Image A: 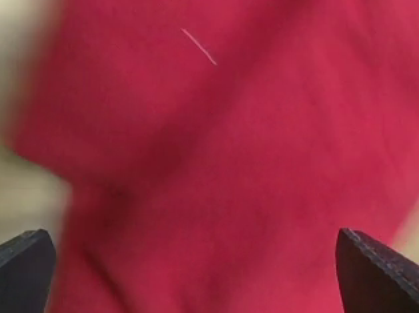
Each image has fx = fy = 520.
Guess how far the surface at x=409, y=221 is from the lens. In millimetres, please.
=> 298
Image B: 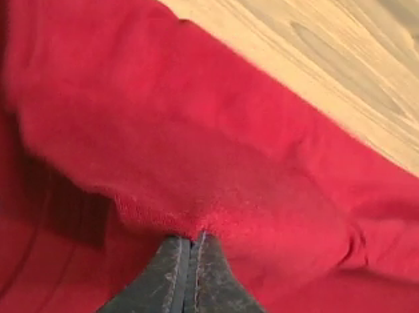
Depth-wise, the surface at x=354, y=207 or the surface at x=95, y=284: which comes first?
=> surface at x=95, y=284
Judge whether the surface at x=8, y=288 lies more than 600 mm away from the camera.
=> No.
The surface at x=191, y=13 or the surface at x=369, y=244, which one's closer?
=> surface at x=191, y=13
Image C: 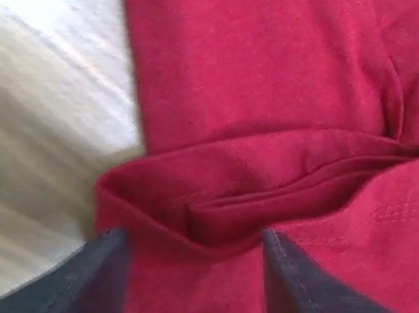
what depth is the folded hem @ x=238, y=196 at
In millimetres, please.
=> 168
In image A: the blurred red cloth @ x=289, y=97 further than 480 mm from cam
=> No.
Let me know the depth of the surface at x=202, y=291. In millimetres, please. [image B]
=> 96
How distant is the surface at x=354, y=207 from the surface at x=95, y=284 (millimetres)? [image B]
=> 203
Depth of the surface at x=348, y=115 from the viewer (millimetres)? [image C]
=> 179
